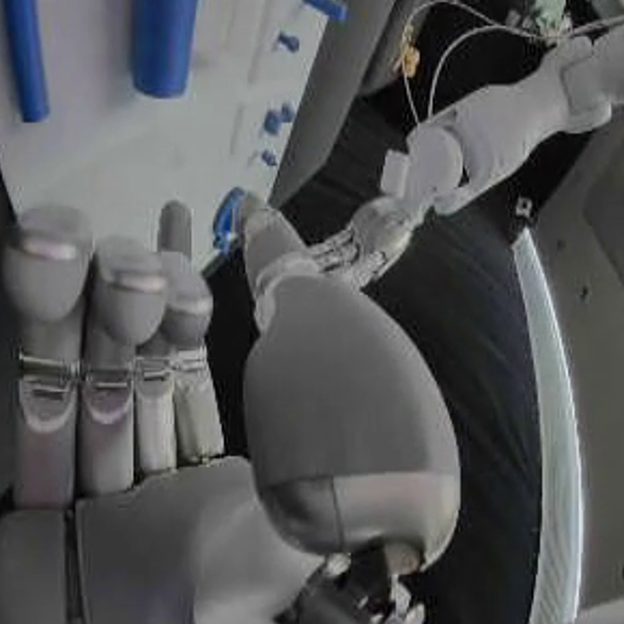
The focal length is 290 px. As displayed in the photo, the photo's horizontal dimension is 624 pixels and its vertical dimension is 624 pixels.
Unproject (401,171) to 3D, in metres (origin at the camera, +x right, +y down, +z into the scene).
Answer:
(0.125, -0.145, 0.369)

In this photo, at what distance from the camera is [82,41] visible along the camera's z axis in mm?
80

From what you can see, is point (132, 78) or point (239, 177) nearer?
point (132, 78)

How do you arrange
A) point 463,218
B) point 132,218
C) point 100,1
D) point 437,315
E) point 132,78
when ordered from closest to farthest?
point 100,1 → point 132,78 → point 132,218 → point 437,315 → point 463,218

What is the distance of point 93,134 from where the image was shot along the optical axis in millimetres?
115

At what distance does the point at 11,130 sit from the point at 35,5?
1.96 inches

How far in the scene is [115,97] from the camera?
0.116 m

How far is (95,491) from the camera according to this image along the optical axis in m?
0.066

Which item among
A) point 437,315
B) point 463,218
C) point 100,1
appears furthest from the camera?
point 463,218

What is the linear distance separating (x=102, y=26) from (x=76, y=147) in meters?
0.055

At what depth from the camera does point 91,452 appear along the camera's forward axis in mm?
65

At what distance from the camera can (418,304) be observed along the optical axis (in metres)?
1.436

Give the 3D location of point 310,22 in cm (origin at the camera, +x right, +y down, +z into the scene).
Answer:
(1.7, -25.6, 26.7)

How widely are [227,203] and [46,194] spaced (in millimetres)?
233

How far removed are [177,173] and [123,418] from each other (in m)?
0.192

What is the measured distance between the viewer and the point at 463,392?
52.12 inches

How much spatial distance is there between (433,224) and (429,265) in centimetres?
42.3

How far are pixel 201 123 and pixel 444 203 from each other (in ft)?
1.104

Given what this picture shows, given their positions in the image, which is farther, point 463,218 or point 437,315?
point 463,218

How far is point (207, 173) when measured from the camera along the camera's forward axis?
0.258 metres

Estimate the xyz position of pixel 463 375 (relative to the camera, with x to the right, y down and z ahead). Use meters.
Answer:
(0.763, 0.248, 1.383)

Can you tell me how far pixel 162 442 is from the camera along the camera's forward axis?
90mm

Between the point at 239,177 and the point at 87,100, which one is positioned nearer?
the point at 87,100
